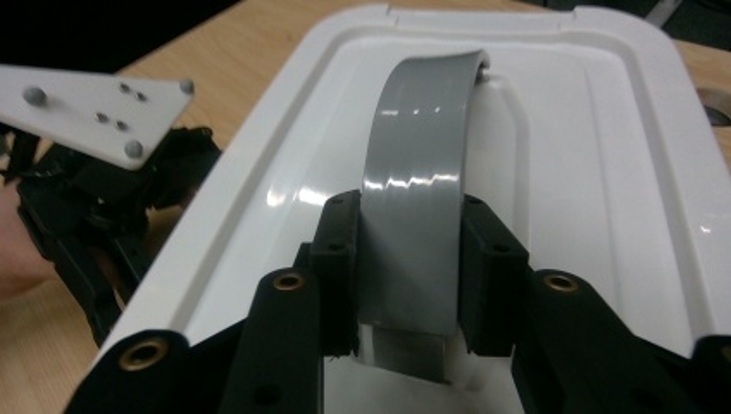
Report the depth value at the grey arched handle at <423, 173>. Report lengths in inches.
3.6 in
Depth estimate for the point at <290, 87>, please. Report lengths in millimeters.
198 mm
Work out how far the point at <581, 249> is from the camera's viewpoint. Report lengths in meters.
0.125 m
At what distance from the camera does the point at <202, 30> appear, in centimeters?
50.1 cm
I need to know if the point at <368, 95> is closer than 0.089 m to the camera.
No
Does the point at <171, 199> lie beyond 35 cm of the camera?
No
